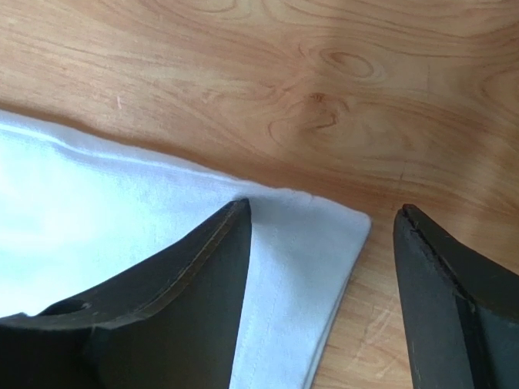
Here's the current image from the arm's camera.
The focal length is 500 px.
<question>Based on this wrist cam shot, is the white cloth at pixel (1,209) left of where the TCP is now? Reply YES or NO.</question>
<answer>YES</answer>
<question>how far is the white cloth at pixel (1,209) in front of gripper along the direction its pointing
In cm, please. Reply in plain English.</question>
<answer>Ignoring sideways offset, the white cloth at pixel (1,209) is ahead of the fingertips along the approach axis by 0.7 cm.</answer>
